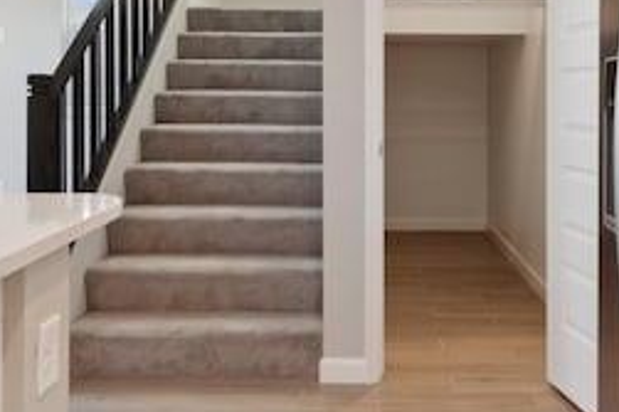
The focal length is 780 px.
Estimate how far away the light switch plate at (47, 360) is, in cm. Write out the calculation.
Edge pixels: (48, 317), (48, 392)
Actual size: about 11.6 cm
Size in pixels = 392 - 317 = 75 px
Distance from the camera = focal length * actual size / size in pixels = 780 * 11.6 / 75 = 120.6 cm
